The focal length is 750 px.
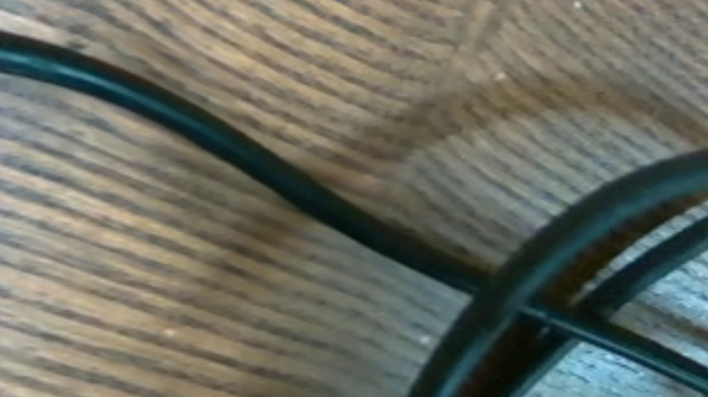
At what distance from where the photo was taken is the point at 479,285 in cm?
9.3

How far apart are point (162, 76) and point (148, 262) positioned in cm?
2.0

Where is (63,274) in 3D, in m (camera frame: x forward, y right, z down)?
(0.080, -0.031, 0.008)

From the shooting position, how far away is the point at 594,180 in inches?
3.76

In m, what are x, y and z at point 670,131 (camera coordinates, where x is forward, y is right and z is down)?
(0.097, 0.042, -0.009)

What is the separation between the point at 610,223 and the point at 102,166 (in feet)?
0.202

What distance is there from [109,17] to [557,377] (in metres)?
0.071

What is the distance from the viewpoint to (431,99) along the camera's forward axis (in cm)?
8.8

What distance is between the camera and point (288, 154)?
0.277ft

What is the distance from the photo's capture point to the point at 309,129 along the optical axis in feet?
0.278

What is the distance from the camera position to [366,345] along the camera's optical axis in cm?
9.1

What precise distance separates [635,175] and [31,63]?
0.235 feet

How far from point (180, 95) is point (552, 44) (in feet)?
0.144

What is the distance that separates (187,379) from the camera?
0.281ft

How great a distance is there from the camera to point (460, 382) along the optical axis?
92mm

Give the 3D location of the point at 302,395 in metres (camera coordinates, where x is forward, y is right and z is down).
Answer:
(0.090, -0.006, 0.024)

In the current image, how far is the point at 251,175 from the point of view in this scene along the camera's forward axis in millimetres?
83
